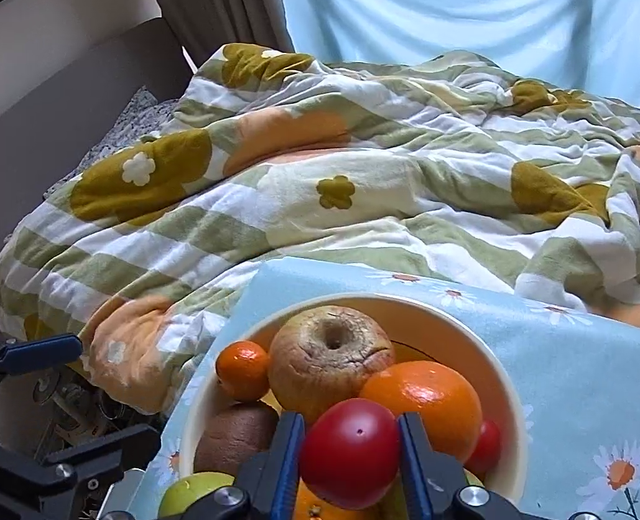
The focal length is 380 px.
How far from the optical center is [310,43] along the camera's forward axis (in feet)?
4.49

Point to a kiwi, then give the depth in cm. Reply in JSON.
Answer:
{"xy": [235, 439], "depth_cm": 19.2}

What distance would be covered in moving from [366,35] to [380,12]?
11.3cm

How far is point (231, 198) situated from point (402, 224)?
307mm

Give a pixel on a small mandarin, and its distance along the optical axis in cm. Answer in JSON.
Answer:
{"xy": [241, 369], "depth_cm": 21.5}

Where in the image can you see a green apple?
[193,491]

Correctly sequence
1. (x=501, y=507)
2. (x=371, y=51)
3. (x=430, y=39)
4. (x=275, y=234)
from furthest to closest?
(x=371, y=51), (x=430, y=39), (x=275, y=234), (x=501, y=507)

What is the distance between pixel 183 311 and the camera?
59.9 centimetres

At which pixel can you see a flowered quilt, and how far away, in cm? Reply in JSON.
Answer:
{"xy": [408, 183], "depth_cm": 62.8}

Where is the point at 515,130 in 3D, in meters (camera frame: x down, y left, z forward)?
(-0.323, -0.447, 0.782)

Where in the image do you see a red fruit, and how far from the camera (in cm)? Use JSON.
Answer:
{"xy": [351, 453], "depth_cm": 9.3}

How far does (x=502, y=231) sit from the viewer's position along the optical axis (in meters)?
0.56

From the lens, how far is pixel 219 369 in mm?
220

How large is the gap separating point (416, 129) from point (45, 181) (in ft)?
3.39

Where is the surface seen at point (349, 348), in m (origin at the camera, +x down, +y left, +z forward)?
(0.045, -0.015, 0.192)

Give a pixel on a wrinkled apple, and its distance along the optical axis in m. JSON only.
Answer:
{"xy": [329, 361], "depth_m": 0.185}

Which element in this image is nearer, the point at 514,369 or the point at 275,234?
the point at 514,369

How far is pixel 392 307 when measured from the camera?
24.3cm

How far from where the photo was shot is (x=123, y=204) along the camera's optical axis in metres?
0.74

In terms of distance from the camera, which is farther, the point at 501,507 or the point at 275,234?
the point at 275,234

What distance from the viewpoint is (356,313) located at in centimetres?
21.6

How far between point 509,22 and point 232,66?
91.3 centimetres

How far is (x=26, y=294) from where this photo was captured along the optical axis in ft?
2.26
